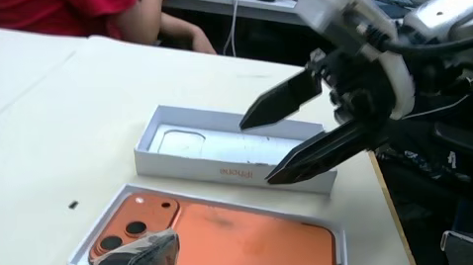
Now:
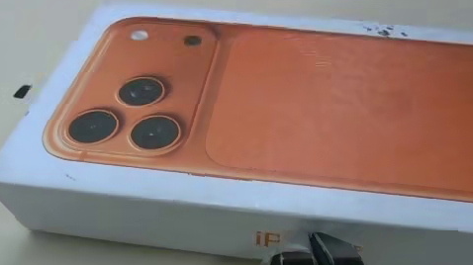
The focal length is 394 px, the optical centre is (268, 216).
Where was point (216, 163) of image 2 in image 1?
hidden
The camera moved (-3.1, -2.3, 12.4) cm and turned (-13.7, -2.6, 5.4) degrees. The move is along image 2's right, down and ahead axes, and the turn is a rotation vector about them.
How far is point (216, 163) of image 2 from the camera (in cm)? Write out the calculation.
Same point in image 1: hidden, so can't triangulate
Depth ≈ 10.9 cm
